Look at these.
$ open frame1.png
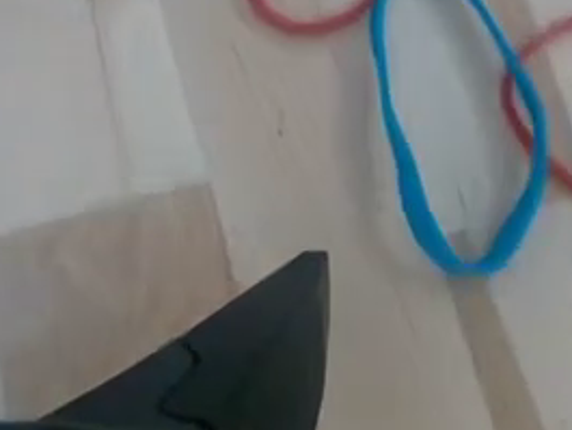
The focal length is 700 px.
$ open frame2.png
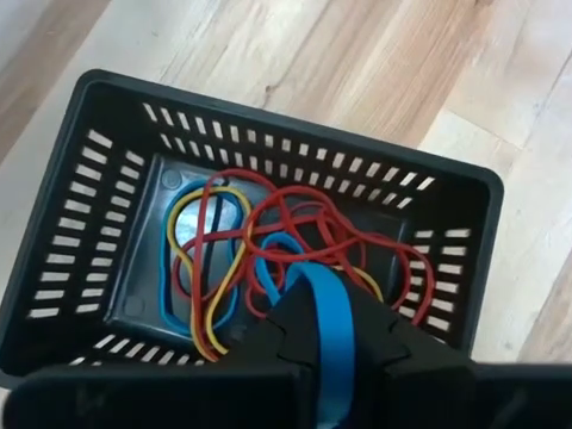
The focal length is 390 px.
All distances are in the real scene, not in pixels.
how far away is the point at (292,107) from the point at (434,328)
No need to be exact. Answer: Roughly 12 centimeters
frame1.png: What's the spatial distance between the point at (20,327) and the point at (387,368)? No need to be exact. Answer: Roughly 7 centimeters
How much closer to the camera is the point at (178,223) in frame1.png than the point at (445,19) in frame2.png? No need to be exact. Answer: 5 centimeters
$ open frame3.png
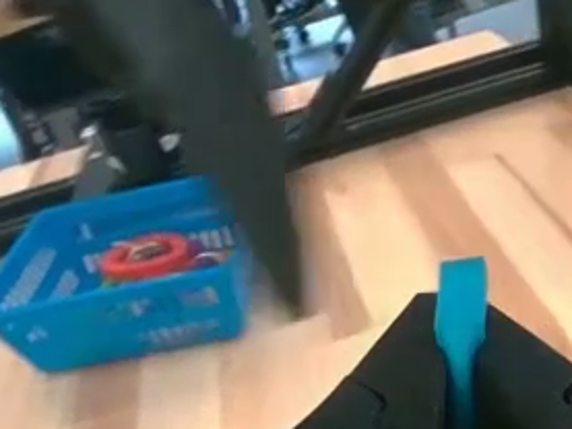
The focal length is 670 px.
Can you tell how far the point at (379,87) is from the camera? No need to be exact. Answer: Roughly 59 centimeters
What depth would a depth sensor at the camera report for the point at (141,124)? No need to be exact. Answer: Roughly 53 centimeters
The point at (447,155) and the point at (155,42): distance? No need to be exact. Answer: Roughly 43 centimeters
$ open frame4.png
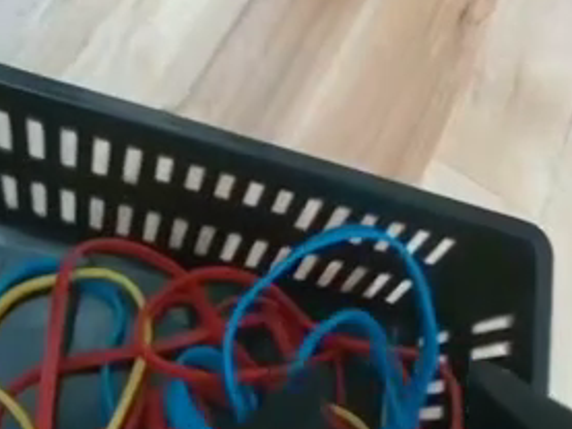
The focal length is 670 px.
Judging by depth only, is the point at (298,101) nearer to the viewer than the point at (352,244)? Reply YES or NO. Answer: NO
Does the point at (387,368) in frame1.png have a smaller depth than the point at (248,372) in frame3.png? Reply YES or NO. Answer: YES
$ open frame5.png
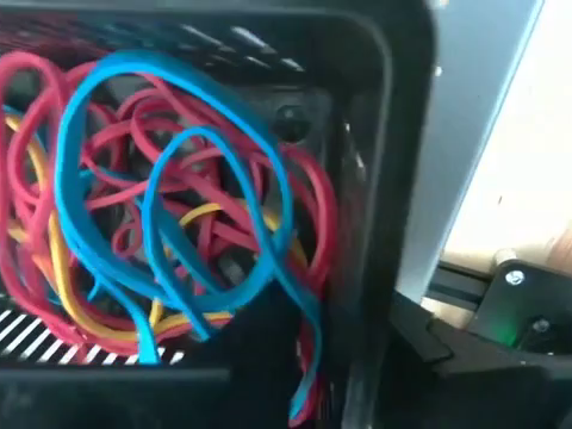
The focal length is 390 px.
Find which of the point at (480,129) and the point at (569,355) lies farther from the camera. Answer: The point at (569,355)
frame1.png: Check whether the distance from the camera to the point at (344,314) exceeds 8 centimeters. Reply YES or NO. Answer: YES
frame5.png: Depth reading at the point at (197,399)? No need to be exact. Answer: Roughly 3 centimeters
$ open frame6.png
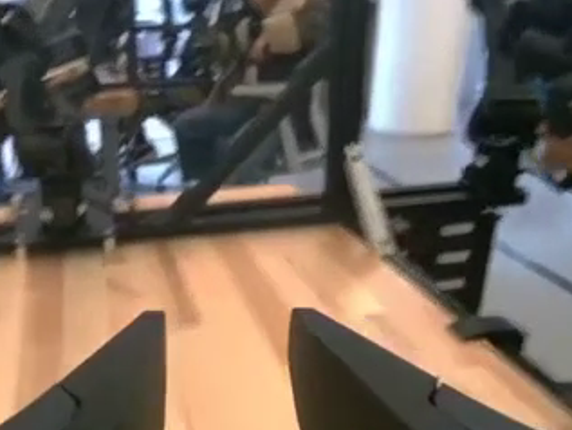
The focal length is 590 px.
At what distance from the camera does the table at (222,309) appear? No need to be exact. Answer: Roughly 58 centimeters
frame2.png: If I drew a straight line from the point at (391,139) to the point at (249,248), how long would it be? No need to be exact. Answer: Roughly 9 centimeters
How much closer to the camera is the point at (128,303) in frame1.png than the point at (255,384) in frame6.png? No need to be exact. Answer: 32 centimeters
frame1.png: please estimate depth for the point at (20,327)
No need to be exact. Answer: Roughly 14 centimeters
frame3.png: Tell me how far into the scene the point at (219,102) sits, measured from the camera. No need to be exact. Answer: Roughly 10 centimeters
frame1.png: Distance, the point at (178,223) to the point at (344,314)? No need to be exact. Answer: Roughly 4 centimeters
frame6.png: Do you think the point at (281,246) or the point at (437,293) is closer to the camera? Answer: The point at (437,293)
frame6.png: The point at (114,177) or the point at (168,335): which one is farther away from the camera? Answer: The point at (114,177)
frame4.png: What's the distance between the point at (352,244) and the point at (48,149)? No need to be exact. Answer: Roughly 7 centimeters
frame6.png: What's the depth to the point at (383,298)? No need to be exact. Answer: Roughly 61 centimeters
